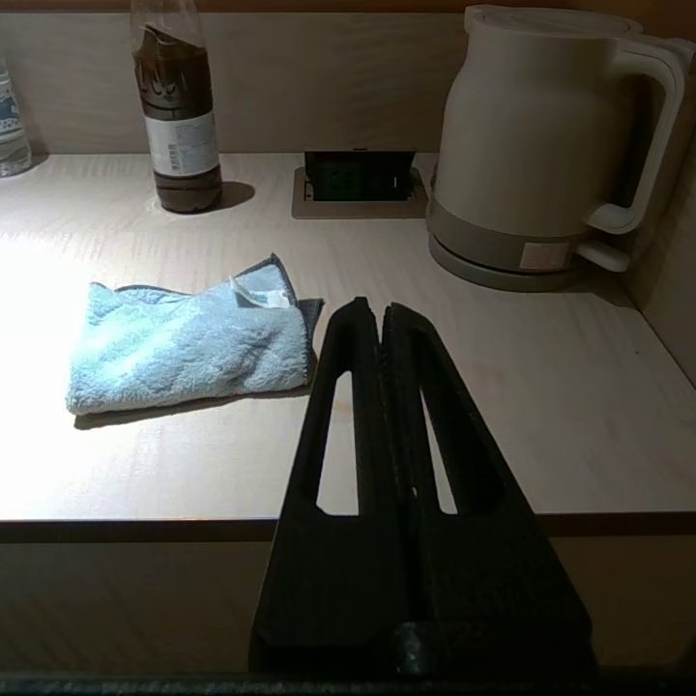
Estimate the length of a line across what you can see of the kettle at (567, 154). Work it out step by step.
Actual size ≈ 16.8 cm
Edges: (443, 129), (674, 176)
Size in the image = √((674 - 443)² + (176 - 129)²) = 236 px
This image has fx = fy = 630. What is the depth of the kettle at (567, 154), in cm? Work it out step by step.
Distance from the camera = focal length × actual size / size in the image = 630 × 16.8 / 236 = 44.8 cm
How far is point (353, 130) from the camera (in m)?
0.723
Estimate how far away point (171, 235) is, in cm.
57.6
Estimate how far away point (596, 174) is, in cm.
44.7
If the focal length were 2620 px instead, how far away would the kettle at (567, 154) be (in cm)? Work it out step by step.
Distance from the camera = focal length × actual size / size in the image = 2620 × 16.8 / 236 = 186.5 cm
